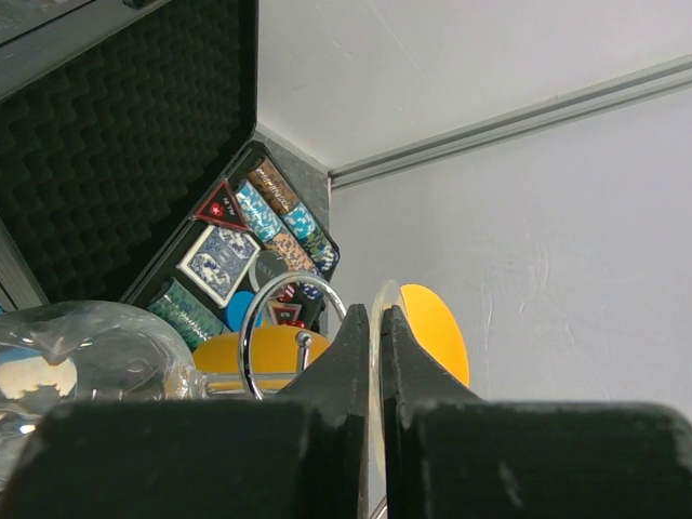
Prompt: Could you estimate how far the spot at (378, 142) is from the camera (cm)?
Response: 74.5 centimeters

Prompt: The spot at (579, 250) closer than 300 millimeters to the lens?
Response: No

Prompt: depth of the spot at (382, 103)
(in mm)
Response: 651 millimeters

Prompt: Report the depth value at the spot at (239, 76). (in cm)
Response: 51.9 centimeters

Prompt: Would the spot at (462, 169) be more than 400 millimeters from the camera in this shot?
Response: Yes

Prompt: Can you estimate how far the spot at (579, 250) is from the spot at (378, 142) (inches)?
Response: 13.6 inches

